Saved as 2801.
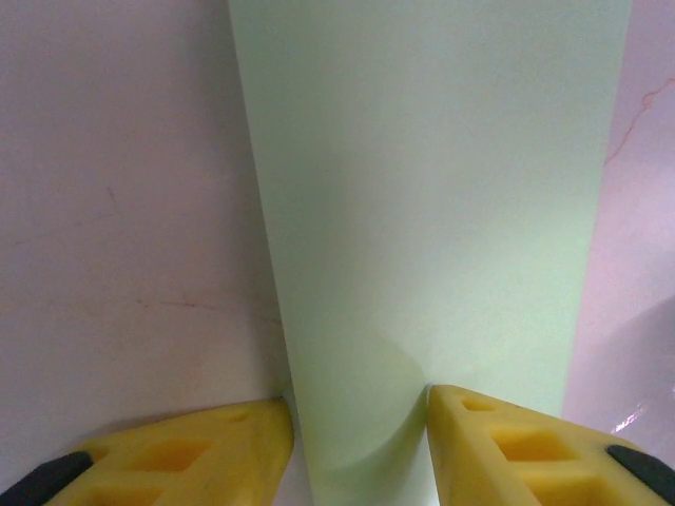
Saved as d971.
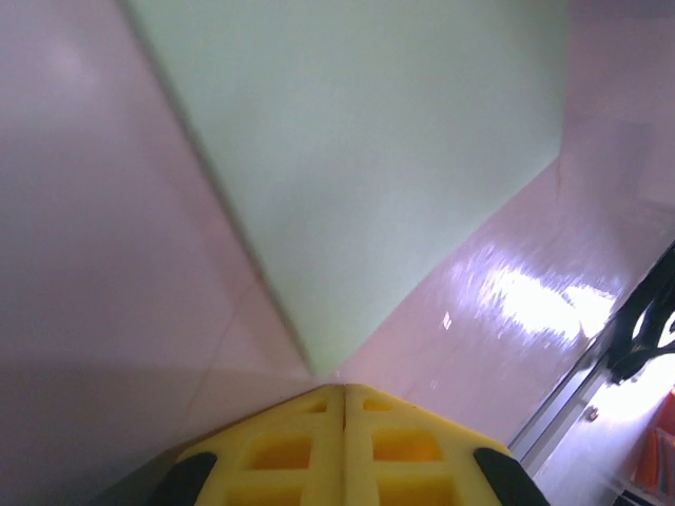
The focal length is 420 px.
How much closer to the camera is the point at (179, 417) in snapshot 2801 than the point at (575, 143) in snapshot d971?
5.2cm.
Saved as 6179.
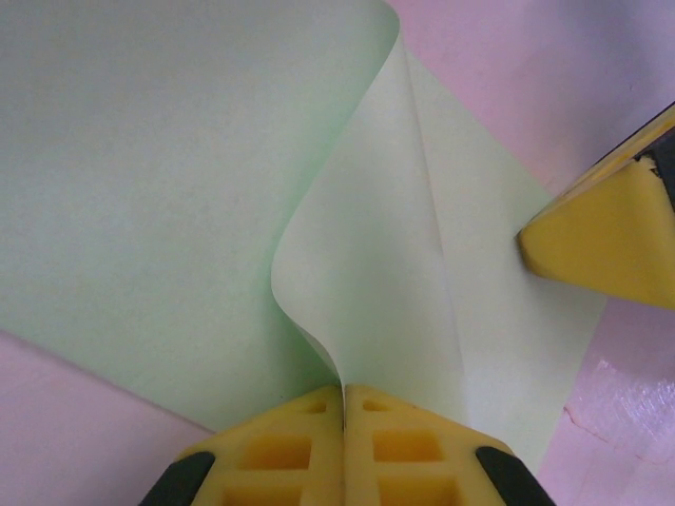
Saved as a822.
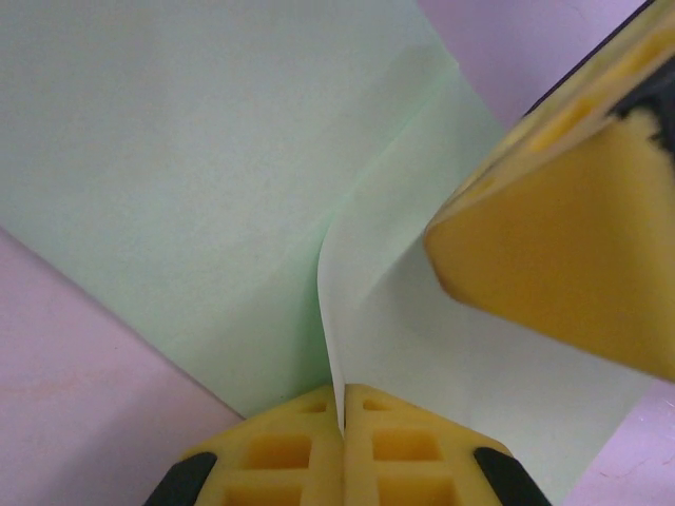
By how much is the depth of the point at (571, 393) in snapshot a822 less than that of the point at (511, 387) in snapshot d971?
3.0cm.
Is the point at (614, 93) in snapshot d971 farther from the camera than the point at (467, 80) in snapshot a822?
Yes.
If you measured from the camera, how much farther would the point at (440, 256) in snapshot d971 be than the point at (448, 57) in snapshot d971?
Roughly 2.1cm.
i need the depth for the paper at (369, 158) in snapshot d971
Roughly 7.6cm.
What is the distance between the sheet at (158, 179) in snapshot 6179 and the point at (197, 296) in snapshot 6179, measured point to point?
Roughly 2.4cm.
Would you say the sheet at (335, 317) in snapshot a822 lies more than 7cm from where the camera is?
Yes.
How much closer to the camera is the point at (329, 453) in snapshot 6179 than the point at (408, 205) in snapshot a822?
4.0cm.
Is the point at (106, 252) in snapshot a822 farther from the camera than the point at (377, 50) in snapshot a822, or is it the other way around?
The point at (377, 50) in snapshot a822.
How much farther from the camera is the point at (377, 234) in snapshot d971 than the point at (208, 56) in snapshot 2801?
2.3cm.
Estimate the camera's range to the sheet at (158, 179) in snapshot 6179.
Roughly 8.1cm.
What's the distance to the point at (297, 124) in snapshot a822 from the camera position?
Roughly 9.0cm.
